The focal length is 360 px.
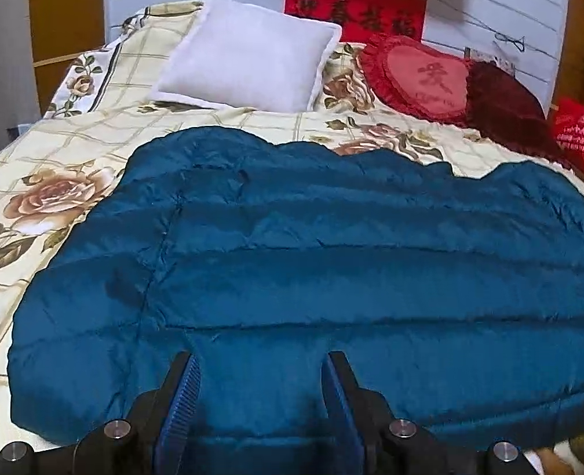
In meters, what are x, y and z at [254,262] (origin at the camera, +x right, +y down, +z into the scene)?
(-0.021, 0.014, 0.198)

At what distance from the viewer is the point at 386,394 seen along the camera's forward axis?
0.488 feet

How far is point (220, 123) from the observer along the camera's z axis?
0.656 meters

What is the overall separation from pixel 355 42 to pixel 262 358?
3.930ft

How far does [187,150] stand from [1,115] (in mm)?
1512

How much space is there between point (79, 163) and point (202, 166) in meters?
0.325

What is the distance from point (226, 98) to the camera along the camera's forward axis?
77.7 cm

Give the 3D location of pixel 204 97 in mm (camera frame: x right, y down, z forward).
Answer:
(-199, -333, 773)

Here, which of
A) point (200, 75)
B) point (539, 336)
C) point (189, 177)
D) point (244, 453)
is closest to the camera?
point (244, 453)

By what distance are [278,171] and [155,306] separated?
15.3 centimetres

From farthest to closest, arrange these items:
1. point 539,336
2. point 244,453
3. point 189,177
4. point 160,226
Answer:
point 189,177 > point 160,226 > point 539,336 > point 244,453

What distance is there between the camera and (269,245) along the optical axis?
8.38 inches

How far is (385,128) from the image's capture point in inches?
29.46

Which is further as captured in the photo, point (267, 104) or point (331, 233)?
point (267, 104)

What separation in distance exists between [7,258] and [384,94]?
1103mm

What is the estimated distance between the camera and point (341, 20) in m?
1.049

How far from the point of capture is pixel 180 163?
296 millimetres

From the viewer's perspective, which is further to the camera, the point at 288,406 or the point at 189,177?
the point at 189,177

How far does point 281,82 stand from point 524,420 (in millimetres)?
809

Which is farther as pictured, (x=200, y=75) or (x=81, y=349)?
(x=200, y=75)

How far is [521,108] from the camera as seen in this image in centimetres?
108.6

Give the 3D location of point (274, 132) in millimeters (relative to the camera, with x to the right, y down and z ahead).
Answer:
(-30, -195, 641)

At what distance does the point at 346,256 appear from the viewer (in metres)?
0.203
